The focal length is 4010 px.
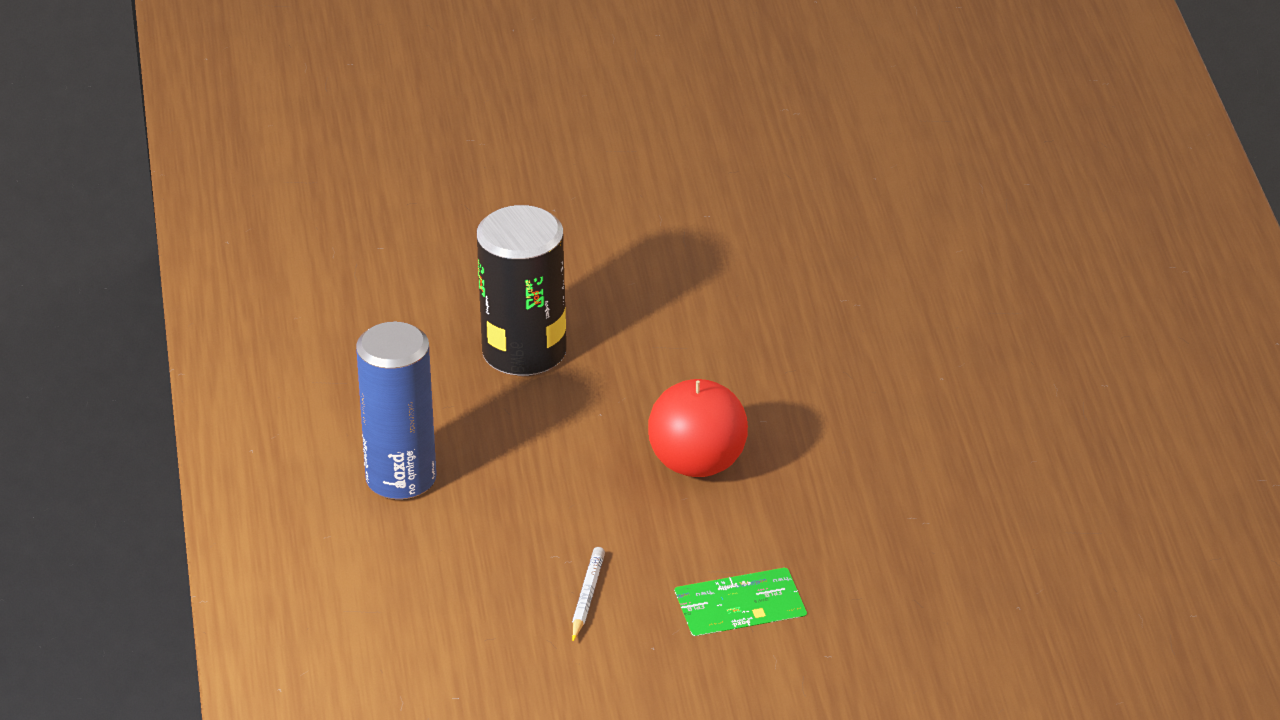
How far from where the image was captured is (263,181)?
10.867 feet

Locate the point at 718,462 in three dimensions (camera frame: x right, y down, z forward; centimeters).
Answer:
(5.8, 7.6, 297.8)

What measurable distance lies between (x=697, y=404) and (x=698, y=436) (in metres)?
0.024

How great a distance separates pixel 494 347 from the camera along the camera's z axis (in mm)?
3095

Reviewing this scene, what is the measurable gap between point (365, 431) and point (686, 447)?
23.8 cm

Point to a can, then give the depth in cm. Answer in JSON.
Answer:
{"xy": [396, 410], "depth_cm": 293.4}

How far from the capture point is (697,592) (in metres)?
2.907

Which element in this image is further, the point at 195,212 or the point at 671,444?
the point at 195,212

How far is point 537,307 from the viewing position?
10.049ft

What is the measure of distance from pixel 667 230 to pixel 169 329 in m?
0.413

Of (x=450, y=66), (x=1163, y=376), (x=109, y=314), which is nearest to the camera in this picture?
(x=1163, y=376)

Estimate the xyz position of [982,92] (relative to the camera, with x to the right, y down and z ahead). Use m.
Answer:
(0.291, -0.227, 3.401)

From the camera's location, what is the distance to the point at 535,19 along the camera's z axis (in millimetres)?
3496

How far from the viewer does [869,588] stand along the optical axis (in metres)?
2.910

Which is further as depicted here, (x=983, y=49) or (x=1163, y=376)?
(x=983, y=49)

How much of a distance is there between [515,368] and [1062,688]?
53.0 centimetres

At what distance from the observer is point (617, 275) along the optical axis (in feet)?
10.520

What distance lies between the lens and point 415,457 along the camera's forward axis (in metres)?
2.967
